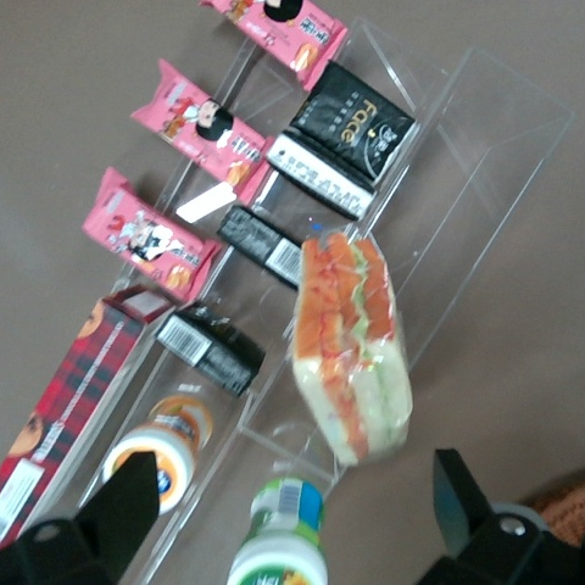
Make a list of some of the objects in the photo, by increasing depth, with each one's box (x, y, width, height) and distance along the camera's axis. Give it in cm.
1. wrapped sandwich: [292, 233, 120, 233], 20.8 cm
2. white bottle with green label: [228, 478, 100, 107], 27.2 cm
3. black snack pouch: [217, 206, 84, 84], 30.9 cm
4. black snack pouch: [157, 301, 107, 95], 31.9 cm
5. black snack pouch: [290, 62, 124, 120], 31.9 cm
6. white bottle with orange label: [102, 395, 111, 119], 33.1 cm
7. pink snack package: [200, 0, 147, 90], 36.6 cm
8. pink snack package: [132, 60, 134, 140], 37.4 cm
9. pink snack package: [83, 168, 138, 135], 39.0 cm
10. clear acrylic display tray: [29, 20, 544, 564], 44.1 cm

